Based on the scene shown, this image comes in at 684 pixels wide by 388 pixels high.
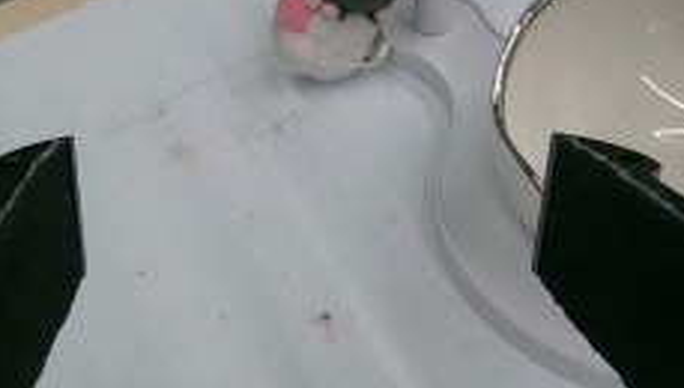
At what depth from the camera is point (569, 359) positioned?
24.6cm

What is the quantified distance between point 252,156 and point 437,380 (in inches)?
5.64

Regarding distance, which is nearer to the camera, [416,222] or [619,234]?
[619,234]

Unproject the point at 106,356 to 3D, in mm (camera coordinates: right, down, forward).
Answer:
(-100, 69, 268)

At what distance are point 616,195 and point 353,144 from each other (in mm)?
242

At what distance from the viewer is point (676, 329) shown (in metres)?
0.084

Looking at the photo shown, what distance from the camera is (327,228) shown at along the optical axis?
0.301 metres

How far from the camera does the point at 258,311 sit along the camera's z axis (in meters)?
0.277

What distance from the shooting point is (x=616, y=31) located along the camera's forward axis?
26.6cm

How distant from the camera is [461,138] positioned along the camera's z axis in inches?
12.18

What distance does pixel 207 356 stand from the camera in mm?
265

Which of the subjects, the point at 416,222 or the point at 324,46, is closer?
the point at 416,222

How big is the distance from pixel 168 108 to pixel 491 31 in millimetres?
180

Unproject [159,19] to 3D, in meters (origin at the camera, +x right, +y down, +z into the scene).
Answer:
(-0.122, -0.117, 0.418)

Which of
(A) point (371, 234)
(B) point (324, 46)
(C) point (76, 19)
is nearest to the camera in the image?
(A) point (371, 234)

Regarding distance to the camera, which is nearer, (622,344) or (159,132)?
(622,344)

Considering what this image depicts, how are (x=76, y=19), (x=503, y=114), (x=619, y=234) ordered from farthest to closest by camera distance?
(x=76, y=19) > (x=503, y=114) > (x=619, y=234)

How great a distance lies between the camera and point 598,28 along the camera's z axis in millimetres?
264

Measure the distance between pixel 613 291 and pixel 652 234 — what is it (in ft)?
0.038

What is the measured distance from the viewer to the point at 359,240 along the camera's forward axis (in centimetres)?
29.5

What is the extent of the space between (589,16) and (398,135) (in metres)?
0.105

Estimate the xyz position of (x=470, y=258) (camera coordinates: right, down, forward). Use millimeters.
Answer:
(49, 25, 270)

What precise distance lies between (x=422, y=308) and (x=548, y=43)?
0.114 metres
